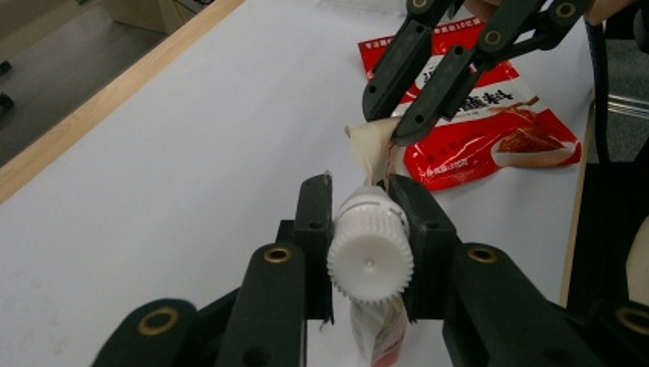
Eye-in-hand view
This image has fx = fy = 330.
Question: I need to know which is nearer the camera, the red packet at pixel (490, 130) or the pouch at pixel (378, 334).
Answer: the pouch

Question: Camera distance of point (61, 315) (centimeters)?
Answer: 26.7 cm

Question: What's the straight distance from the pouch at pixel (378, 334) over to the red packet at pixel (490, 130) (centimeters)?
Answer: 26.0 cm

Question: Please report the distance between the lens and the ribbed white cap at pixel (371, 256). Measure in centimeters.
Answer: 7.8 cm

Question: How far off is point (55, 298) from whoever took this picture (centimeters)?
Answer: 27.5 cm

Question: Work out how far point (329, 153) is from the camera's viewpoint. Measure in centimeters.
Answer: 33.2 cm

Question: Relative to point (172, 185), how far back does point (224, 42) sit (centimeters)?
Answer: 14.2 cm

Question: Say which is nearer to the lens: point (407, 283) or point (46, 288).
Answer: point (407, 283)

